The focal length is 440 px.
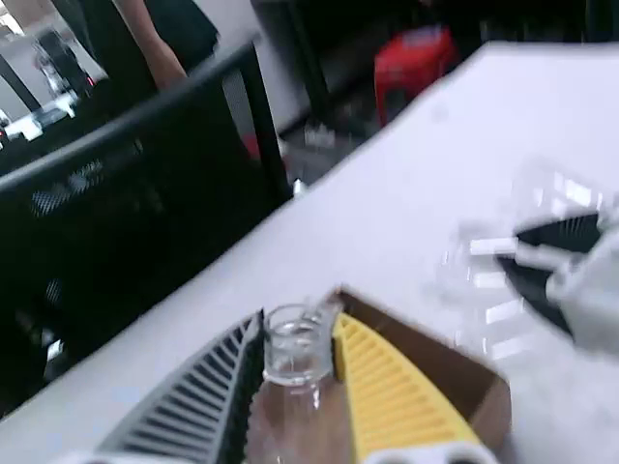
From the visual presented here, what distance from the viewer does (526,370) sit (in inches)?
11.72

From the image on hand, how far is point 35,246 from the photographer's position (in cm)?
59.1

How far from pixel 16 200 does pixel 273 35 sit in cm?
207.0

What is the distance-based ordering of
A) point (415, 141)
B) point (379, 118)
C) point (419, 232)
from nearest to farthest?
point (419, 232) < point (415, 141) < point (379, 118)

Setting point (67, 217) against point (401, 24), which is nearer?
point (67, 217)

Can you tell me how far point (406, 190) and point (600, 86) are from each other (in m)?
0.223

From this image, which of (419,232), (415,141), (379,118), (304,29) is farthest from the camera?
(304,29)

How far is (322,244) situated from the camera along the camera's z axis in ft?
1.533

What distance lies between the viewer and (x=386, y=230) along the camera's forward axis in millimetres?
442

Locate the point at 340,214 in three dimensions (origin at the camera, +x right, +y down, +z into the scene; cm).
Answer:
(3.5, -2.3, 48.6)

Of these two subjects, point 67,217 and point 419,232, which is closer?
point 419,232

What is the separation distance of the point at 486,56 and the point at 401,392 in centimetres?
59.7

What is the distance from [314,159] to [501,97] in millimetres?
1402

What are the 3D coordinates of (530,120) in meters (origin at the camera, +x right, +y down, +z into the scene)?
(0.232, -0.120, 0.459)

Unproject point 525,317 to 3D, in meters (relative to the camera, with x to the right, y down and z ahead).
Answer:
(0.161, 0.062, 0.327)

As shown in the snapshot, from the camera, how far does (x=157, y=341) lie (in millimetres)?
461

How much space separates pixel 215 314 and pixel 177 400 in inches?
15.20

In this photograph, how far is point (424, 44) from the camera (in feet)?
5.476

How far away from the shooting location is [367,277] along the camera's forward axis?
41.4cm

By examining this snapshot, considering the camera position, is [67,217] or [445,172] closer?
[445,172]

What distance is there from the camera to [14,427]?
17.87 inches

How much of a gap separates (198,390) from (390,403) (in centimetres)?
3.9

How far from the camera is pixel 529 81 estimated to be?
50.3cm
